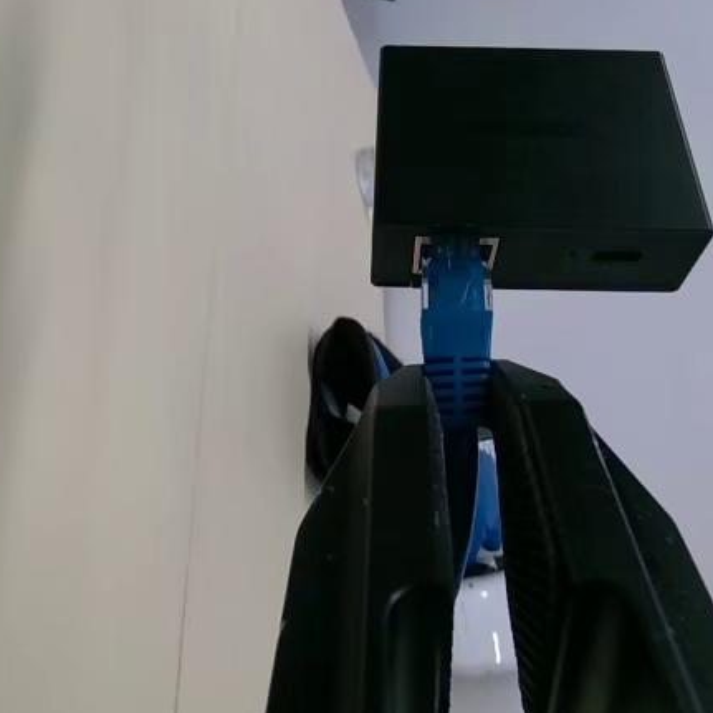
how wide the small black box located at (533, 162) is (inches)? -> 2.1 inches.
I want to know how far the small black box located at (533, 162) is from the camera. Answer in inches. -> 4.3 inches.
